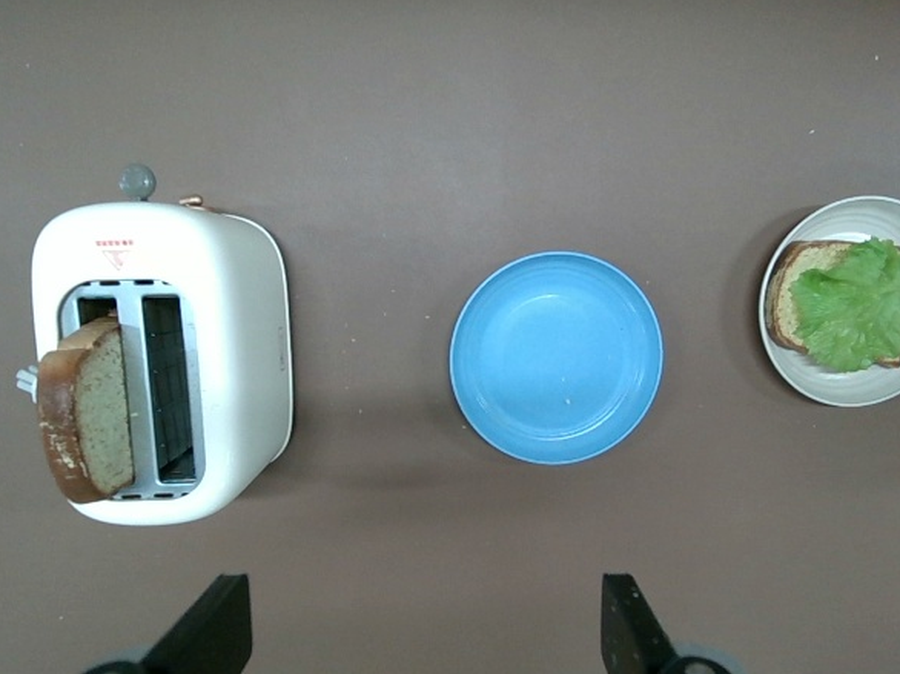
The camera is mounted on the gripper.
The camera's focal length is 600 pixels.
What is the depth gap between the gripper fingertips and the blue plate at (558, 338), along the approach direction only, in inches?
Roughly 16.0in
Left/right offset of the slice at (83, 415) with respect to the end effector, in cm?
21.4cm to the left
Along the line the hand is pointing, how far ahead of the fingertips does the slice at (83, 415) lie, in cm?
Roughly 18.2cm
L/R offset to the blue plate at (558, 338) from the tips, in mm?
97mm to the right
